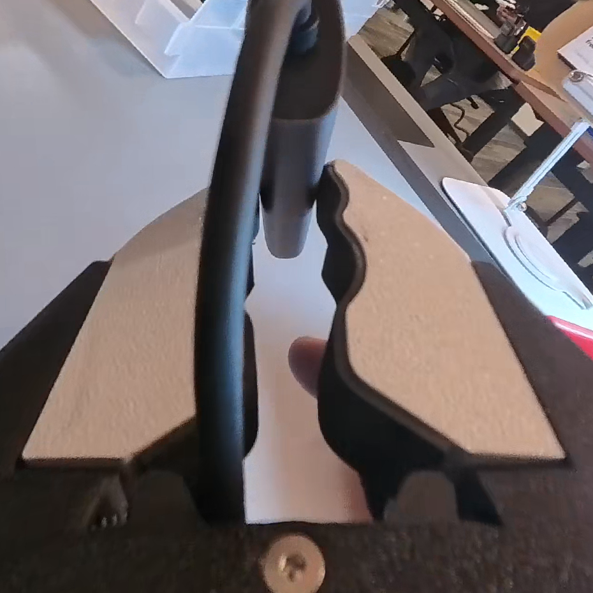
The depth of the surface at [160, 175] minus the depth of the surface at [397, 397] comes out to 219 mm.
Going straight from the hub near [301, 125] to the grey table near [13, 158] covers 207 mm.
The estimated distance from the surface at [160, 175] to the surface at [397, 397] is 254 mm.
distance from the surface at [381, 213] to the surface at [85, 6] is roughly 365 mm
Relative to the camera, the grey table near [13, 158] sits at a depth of 239 mm.
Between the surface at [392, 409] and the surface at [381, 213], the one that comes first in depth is the surface at [392, 409].
